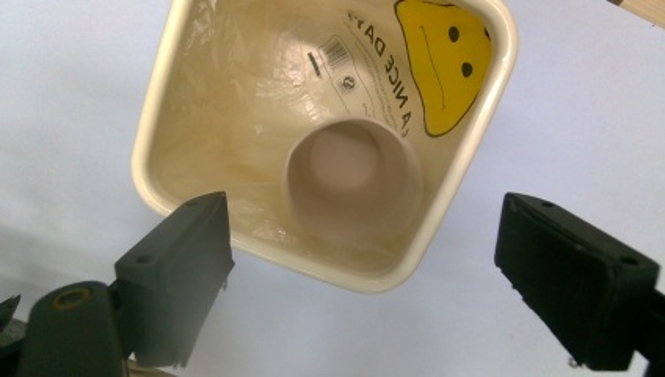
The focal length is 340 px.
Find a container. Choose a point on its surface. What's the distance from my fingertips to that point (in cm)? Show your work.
Where the fingertips would meet: at (358, 208), depth ≈ 11.2 cm
Container: at (270, 66), depth ≈ 28.9 cm
Forward = object depth - fingertip depth = 28.9 - 11.2 = 17.7 cm
Right of the fingertips ≈ -6.1 cm
Down from the fingertips ≈ -11.0 cm
Straight-line distance = sqrt(forward^2 + right^2 + down^2) = sqrt(17.7^2 + (-6.1)^2 + (-11.0)^2) = 21.7 cm
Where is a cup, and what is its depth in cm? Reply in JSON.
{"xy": [352, 170], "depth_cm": 28.6}
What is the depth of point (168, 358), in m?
0.07
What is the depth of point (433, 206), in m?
0.17
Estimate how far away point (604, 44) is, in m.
0.29
